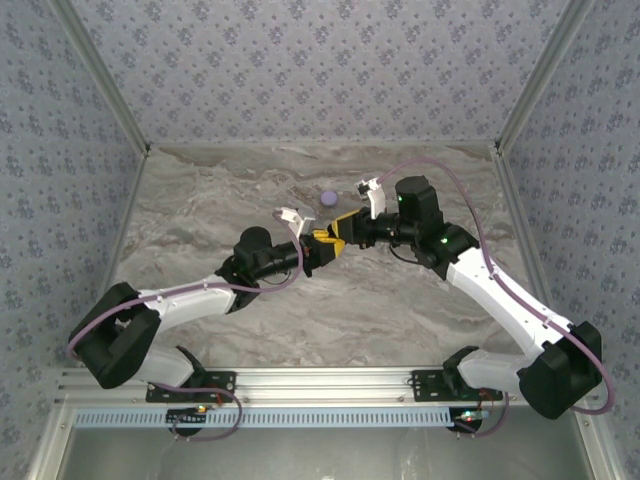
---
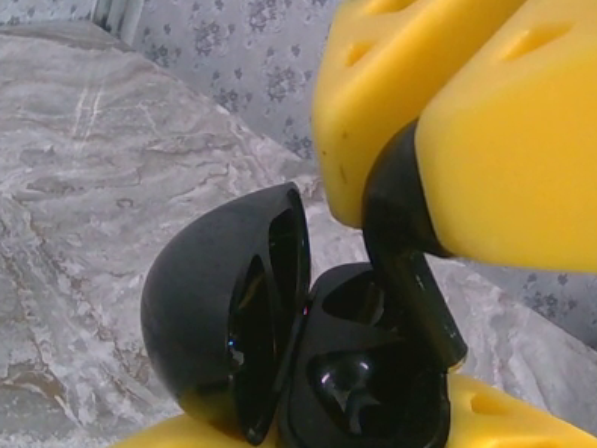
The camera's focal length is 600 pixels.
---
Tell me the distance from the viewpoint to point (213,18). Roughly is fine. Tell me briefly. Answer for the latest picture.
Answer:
Around 74 cm.
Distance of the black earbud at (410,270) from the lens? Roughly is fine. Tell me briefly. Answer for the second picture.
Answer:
Around 7 cm.
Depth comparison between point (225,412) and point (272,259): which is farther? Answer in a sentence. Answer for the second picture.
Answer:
Point (272,259) lies farther out.
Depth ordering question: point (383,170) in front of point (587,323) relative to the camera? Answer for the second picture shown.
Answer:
Yes
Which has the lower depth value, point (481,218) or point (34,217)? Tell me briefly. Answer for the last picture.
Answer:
Point (481,218), by the look of it.
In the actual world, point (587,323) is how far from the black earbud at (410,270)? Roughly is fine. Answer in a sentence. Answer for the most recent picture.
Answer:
The distance is about 68 cm.
